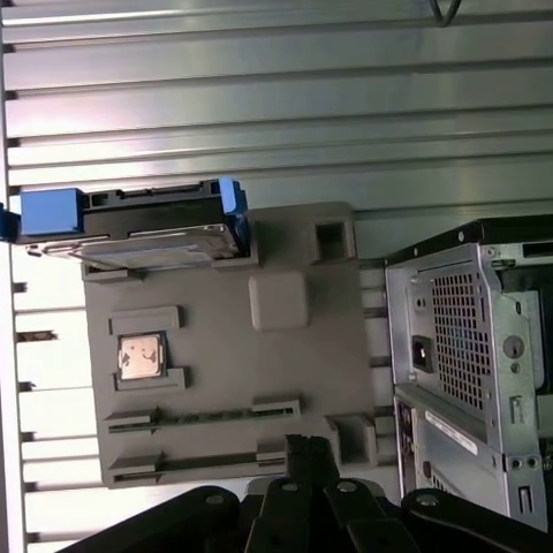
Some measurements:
Q: Looking at the picture, what's the actual width of the small chip? Reply in plain English.
A: The small chip is roughly 3.4 cm across.
Q: Depth estimate for the small chip, please. Reply in plain English.
A: The small chip has a depth from the camera of 35.0 cm.
